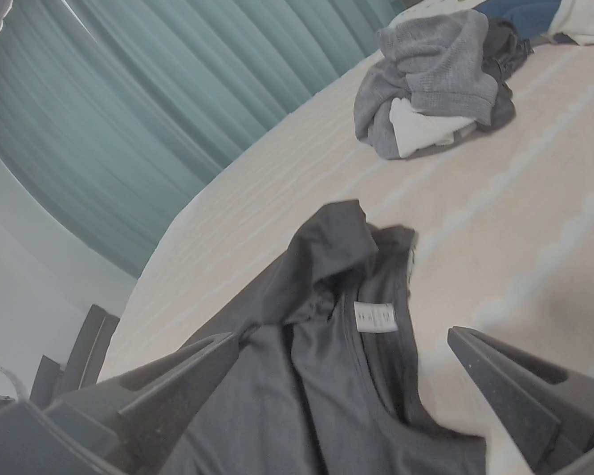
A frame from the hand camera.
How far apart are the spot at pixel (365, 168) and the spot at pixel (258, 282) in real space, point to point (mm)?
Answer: Around 207 mm.
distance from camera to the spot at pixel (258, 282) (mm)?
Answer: Around 294 mm.
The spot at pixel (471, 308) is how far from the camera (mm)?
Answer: Around 120 mm.
